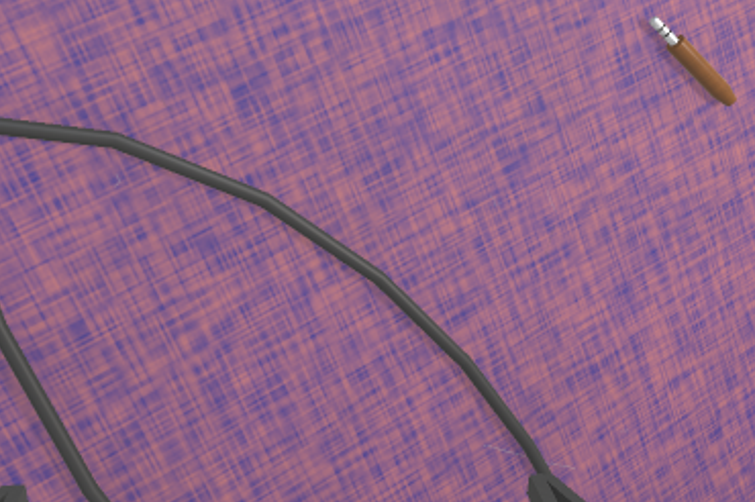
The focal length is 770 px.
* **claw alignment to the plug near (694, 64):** 16.3 cm right, 3.0 cm up
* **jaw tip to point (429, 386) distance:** 16.5 cm
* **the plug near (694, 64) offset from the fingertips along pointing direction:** 18.9 cm
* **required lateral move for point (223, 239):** left
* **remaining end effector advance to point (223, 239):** 12.8 cm
